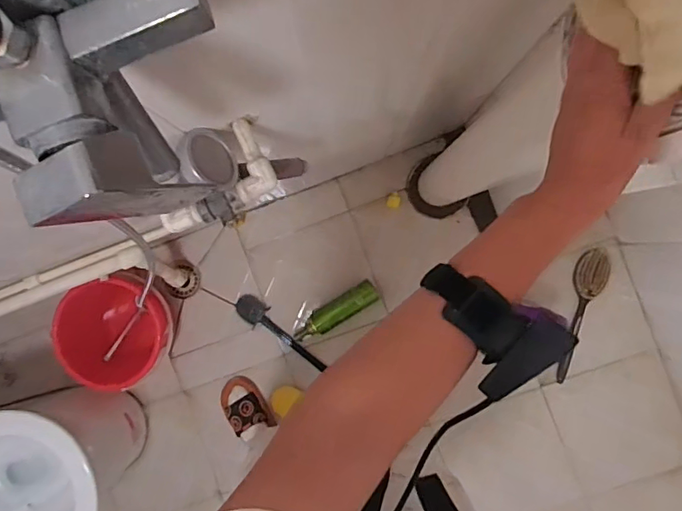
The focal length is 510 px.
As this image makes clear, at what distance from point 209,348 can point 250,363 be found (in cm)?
11.7

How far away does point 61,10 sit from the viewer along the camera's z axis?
0.235 m

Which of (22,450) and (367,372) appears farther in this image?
(22,450)

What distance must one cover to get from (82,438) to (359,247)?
85.1 cm

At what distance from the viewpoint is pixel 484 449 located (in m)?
1.407

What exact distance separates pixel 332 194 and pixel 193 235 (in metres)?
0.383

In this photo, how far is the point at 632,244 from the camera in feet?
4.422

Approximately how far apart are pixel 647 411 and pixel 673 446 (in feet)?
0.347

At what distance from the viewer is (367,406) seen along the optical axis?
0.343 m

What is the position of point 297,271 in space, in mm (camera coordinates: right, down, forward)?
(-120, 43, 1380)

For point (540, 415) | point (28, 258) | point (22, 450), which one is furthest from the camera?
point (540, 415)

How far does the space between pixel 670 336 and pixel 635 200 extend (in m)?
0.366

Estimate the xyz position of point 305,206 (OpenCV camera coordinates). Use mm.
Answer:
(-96, -130, 1360)

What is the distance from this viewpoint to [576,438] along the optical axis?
138.4 cm

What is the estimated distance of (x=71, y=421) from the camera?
119.9 centimetres

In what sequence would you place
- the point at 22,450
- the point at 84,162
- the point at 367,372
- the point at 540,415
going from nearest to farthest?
1. the point at 84,162
2. the point at 367,372
3. the point at 22,450
4. the point at 540,415

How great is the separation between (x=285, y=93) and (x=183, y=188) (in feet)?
1.041

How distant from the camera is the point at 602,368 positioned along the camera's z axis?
138.0cm

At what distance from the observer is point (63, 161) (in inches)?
8.53

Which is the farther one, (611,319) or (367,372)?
(611,319)

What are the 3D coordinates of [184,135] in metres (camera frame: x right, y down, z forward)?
(-0.183, -0.140, 0.585)

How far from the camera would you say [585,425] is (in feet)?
4.540

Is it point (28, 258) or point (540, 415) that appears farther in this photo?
point (540, 415)
